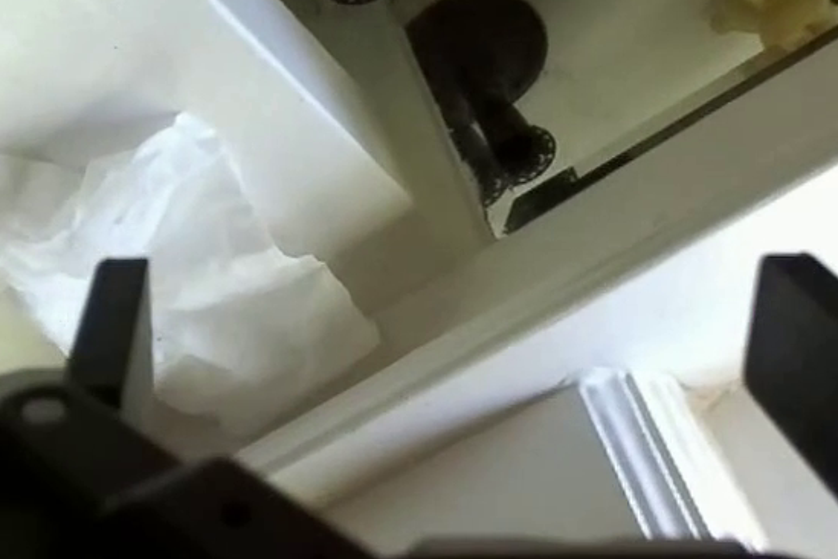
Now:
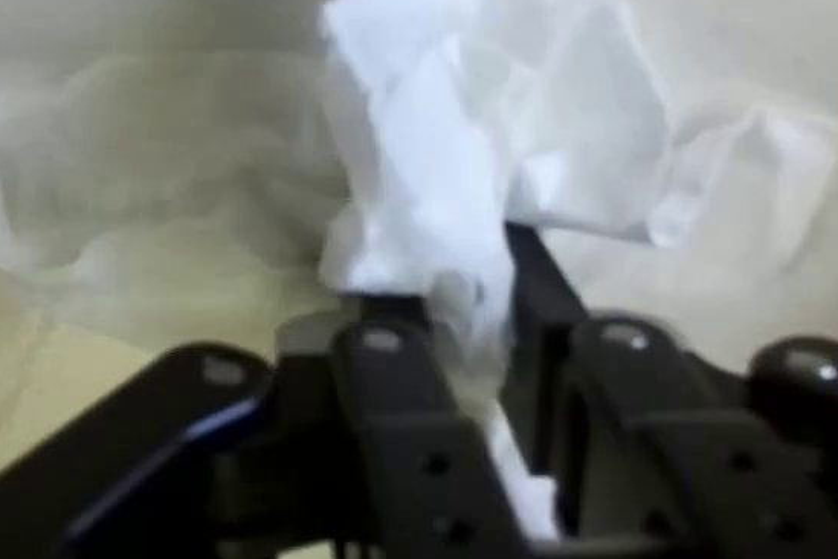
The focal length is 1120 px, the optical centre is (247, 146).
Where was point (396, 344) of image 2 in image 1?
on the gripper
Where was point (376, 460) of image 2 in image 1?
on the gripper
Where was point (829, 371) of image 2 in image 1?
on the gripper
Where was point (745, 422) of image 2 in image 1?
on the gripper
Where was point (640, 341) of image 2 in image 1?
on the gripper
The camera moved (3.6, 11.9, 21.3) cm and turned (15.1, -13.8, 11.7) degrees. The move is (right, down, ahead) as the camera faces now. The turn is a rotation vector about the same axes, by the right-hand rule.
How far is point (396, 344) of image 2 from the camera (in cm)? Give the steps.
Match in image 1: it moves with the camera, so can't triangulate
Estimated depth ≈ 12.6 cm
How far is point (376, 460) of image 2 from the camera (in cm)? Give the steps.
Match in image 1: it moves with the camera, so can't triangulate
Estimated depth ≈ 9.8 cm
